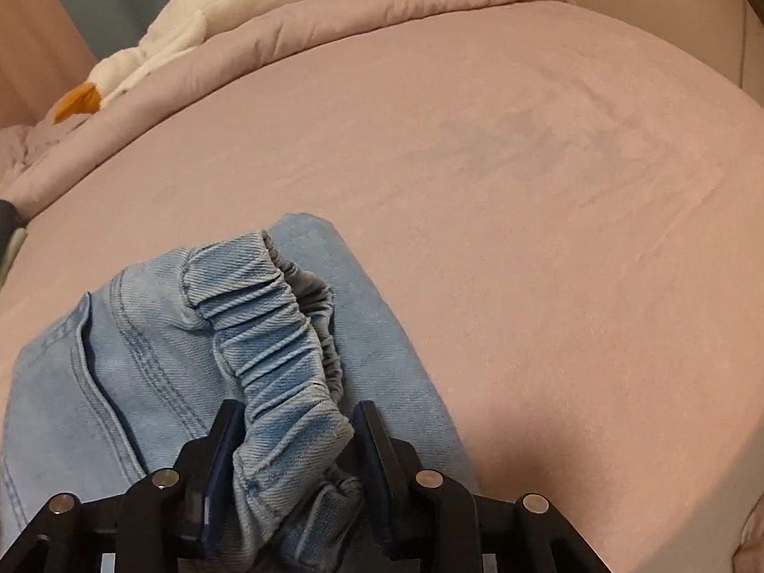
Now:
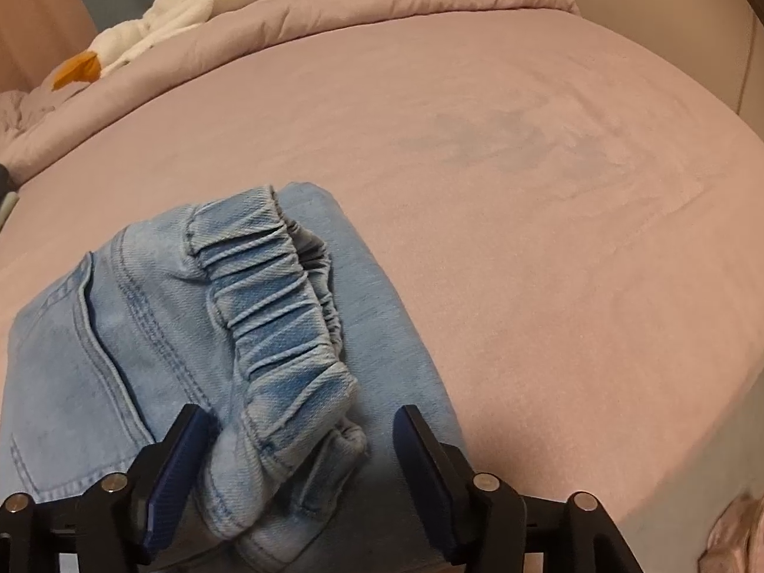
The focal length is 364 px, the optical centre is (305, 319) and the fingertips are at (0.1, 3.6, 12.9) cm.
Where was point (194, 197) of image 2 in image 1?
[194, 234]
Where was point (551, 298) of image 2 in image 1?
[580, 319]
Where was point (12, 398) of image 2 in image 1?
[13, 436]
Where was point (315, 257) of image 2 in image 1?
[317, 300]
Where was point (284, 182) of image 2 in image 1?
[281, 212]
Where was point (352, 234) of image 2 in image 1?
[354, 267]
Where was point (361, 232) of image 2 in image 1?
[365, 263]
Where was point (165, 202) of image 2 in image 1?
[166, 237]
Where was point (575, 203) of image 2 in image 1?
[597, 207]
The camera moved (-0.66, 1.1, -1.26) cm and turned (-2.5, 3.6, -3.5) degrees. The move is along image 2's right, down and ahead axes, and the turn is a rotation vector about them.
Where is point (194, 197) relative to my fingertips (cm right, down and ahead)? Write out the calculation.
Match in image 1: (194, 234)
Lens distortion: too large to triangulate
Estimated depth ≈ 26.6 cm
Right of the camera ≈ -8.8 cm
Down from the camera ≈ -9.6 cm
Offset = (right, down, depth) - fingertips = (-8.8, -9.6, 26.6) - (0.1, 3.6, 12.9) = (-8.9, -13.2, 13.7) cm
Would closing now pinch that exact spot? no
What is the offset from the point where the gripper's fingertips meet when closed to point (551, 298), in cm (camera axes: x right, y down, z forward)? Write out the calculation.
Match in image 1: (580, 319)
Lens distortion: too large to triangulate
Estimated depth ≈ 14.2 cm
Right of the camera ≈ 11.5 cm
Down from the camera ≈ -1.0 cm
Offset = (right, down, depth) - fingertips = (11.5, -1.0, 14.2) - (0.1, 3.6, 12.9) = (11.4, -4.6, 1.3) cm
Would closing now pinch that exact spot? no
